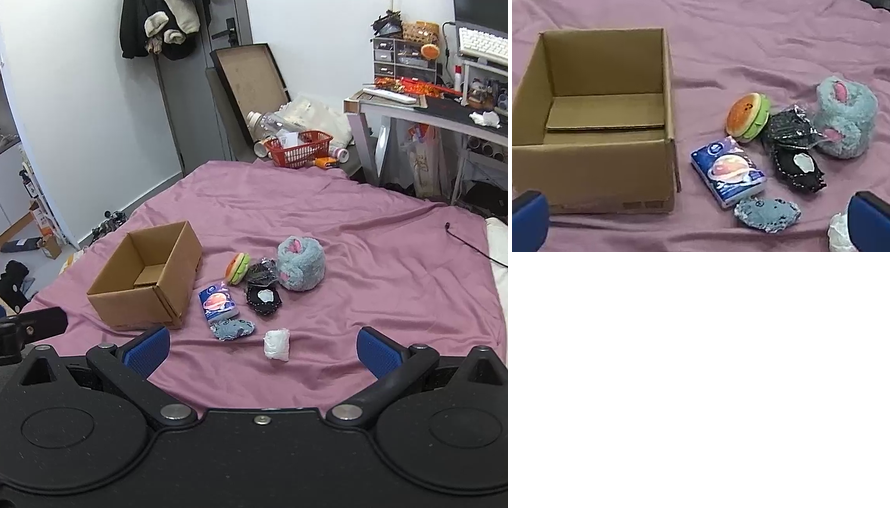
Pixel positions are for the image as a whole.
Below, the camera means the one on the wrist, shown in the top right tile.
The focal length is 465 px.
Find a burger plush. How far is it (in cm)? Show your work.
Location: (747, 114)
Endpoints: (733, 138), (763, 94)
Apparent size = √((763 − 733)² + (138 − 94)²) = 53 px
Real size ≈ 6.0 cm
Depth = focal length × real size ÷ apparent size = 465 × 6.0 ÷ 53 = 52.6 cm
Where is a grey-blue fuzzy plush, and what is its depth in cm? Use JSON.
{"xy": [845, 118], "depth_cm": 48.9}
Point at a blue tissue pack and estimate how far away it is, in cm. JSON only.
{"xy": [729, 171], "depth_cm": 46.2}
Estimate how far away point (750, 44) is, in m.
0.681
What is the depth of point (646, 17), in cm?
71.8
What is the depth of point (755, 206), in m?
0.432
